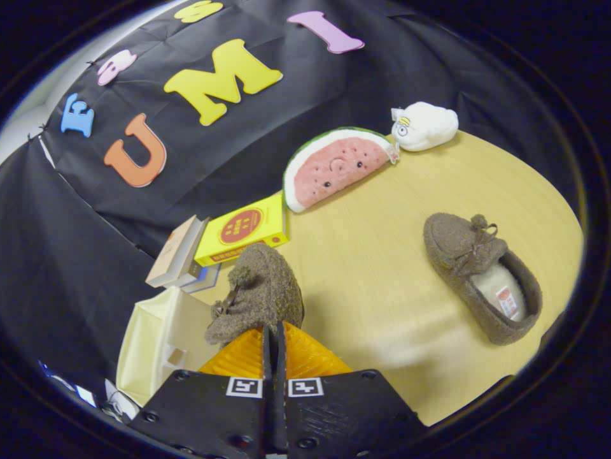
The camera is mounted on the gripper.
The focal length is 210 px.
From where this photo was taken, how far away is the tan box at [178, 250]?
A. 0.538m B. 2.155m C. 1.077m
A
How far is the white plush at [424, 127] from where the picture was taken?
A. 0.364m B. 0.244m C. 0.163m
A
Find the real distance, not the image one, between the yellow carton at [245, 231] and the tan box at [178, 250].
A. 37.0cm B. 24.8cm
B
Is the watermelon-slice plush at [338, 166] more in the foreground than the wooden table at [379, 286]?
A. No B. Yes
A
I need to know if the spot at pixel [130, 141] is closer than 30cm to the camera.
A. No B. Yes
A
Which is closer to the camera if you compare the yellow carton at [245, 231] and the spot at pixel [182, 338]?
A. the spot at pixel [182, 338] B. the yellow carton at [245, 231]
A
